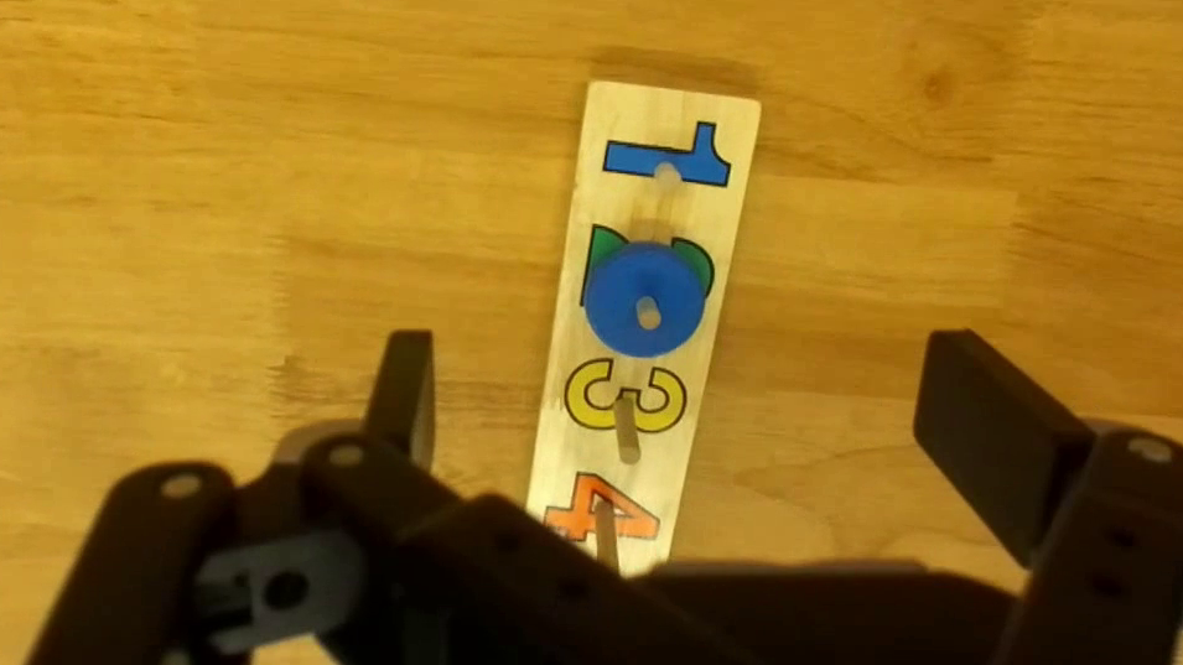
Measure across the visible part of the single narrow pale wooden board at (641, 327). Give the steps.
Actual span ≈ 5.4 cm
Opposite edges: (554, 311), (713, 341)
Span in pixels = √((713 - 554)² + (341 - 311)²) = 162 px
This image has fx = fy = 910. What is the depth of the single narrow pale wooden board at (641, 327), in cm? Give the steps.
Distance = focal length × actual span / span in pixels = 910 × 5.4 / 162 = 30.3 cm
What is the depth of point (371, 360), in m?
0.313
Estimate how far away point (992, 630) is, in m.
0.088
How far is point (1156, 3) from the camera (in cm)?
26.9
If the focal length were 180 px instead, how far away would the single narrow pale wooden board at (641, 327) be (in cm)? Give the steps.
Distance = focal length × actual span / span in pixels = 180 × 5.4 / 162 = 6.0 cm
